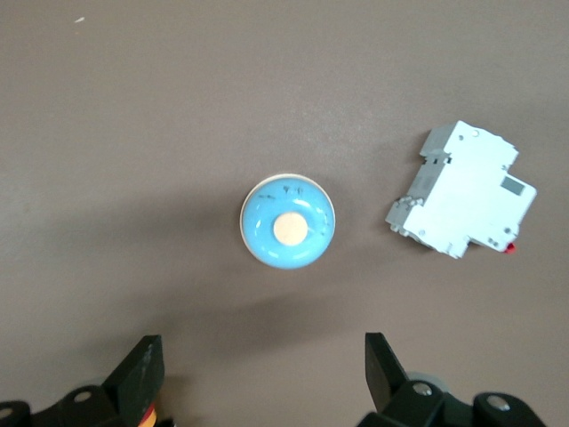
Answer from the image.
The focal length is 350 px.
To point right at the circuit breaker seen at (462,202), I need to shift 119 mm right and 62 mm up.
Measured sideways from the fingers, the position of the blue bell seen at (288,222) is 12 mm right.
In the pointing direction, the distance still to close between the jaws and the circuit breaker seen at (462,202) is 52 mm.
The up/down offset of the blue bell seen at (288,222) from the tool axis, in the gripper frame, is 51 mm up.
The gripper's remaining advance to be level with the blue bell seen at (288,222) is 42 mm.
